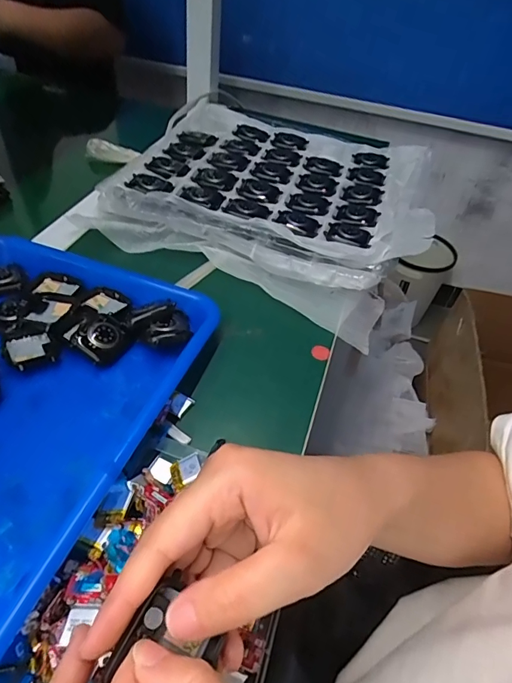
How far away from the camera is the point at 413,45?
507mm

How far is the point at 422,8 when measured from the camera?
0.417 metres

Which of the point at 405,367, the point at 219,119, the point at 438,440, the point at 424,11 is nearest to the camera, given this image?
the point at 424,11

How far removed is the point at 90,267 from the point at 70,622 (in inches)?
11.44

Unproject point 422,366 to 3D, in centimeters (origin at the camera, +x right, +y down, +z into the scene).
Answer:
(33.3, 5.1, 88.2)

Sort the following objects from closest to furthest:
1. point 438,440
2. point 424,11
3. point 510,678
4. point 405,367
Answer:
point 510,678 → point 424,11 → point 438,440 → point 405,367

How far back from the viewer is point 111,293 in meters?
0.401

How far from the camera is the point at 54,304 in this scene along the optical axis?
1.222ft

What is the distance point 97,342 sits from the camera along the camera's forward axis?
0.341m

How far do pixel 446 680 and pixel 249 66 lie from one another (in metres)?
1.097

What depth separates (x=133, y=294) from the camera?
15.67 inches

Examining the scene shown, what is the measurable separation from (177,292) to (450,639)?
309mm

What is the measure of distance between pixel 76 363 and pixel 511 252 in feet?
3.785

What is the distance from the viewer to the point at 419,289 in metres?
1.263

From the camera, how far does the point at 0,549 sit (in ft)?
0.780

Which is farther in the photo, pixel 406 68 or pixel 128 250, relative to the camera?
pixel 406 68

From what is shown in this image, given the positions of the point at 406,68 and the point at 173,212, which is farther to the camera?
the point at 406,68

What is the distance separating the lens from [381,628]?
0.323 metres

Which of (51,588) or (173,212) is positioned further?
(173,212)

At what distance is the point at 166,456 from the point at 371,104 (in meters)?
0.861

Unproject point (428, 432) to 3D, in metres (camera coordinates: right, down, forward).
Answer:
(0.316, 0.167, 0.806)

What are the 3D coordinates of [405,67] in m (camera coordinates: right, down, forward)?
(0.196, -0.361, 0.580)

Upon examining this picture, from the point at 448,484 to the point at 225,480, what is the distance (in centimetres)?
15.2
